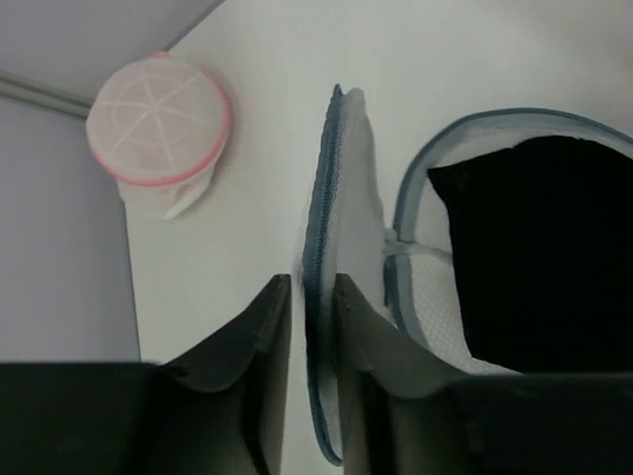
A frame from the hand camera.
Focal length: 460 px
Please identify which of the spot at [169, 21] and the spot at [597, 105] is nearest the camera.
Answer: spot at [597, 105]
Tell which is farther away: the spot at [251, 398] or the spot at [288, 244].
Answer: spot at [288, 244]
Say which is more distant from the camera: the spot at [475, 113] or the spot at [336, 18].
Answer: spot at [336, 18]
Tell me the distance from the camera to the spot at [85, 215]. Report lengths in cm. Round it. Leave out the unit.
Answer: 70
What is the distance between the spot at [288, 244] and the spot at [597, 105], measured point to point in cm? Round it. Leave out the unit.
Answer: 29
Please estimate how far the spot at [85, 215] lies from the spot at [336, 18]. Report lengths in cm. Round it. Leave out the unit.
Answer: 49
